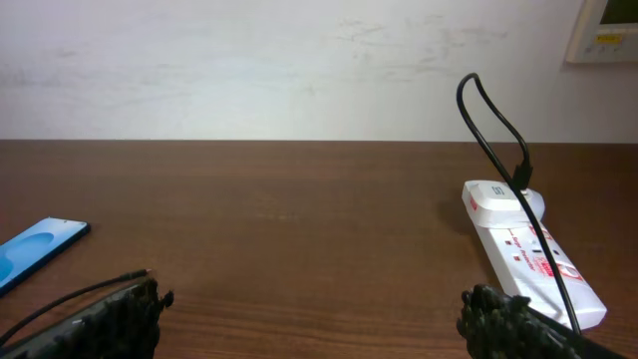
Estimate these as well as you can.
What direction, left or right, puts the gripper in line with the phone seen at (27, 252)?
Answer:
Left.
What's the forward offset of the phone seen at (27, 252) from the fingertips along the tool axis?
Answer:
About 22 centimetres.
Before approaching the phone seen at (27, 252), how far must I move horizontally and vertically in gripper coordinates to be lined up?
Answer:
33 centimetres to the left; 16 centimetres down.
